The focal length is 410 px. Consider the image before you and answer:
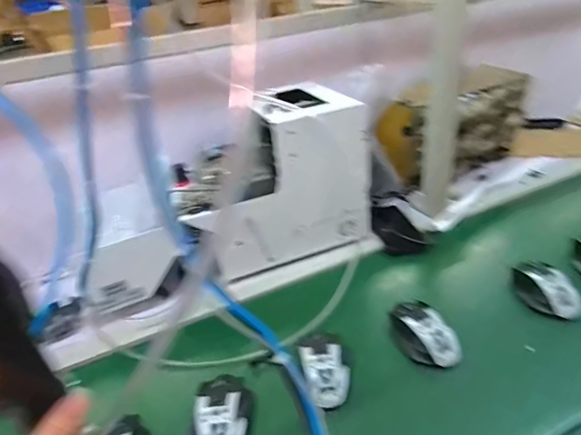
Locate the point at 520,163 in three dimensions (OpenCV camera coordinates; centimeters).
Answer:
(58.0, -13.6, 104.4)

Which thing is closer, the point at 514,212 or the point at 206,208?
the point at 206,208

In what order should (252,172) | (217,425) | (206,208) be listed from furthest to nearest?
(252,172) → (206,208) → (217,425)

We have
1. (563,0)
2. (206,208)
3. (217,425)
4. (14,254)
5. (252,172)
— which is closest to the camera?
(217,425)

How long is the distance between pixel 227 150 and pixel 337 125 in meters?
0.209

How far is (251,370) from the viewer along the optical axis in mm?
609

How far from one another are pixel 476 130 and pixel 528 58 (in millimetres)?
625

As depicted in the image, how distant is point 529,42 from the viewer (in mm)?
1289

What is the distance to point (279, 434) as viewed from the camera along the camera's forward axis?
50.8 centimetres

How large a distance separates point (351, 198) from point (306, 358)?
0.296 meters

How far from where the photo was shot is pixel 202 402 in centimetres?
52.5

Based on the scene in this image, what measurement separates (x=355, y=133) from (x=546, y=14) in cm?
91.2

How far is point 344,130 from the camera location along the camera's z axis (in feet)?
2.313

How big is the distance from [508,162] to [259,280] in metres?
0.737

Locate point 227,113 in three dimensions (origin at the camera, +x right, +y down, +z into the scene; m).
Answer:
(-0.120, -0.198, 0.784)

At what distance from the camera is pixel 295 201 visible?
718 mm

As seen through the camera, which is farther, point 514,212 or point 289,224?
point 514,212

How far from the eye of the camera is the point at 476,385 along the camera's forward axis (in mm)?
588

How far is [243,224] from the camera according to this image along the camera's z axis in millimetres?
711

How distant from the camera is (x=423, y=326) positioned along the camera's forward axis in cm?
58.6

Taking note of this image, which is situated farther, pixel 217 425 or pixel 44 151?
pixel 44 151

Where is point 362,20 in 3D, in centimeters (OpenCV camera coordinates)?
(14.5, -39.9, 83.4)

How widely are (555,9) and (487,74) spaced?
1.516 feet
